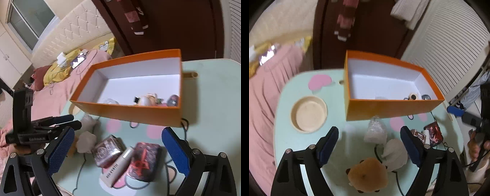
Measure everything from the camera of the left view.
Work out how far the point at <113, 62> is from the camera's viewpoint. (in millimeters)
270 mm
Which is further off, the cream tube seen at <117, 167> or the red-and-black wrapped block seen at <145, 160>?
the cream tube
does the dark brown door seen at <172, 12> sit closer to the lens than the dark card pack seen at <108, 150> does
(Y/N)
N
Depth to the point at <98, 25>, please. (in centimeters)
71.5 cm
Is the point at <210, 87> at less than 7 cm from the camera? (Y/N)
N
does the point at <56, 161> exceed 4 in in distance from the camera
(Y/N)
N
